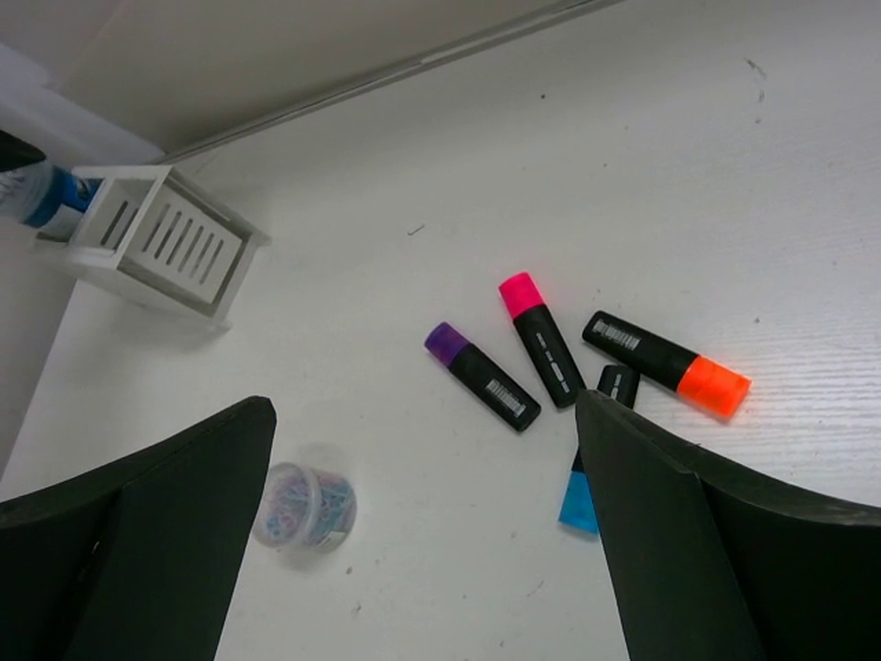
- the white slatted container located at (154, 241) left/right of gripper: Left.
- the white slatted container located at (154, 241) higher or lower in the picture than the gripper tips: Higher.
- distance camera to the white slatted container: 485 millimeters.
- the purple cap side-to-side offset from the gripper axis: Right by 8 millimeters.
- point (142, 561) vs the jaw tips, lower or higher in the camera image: Lower.
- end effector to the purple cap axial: 181 millimeters.
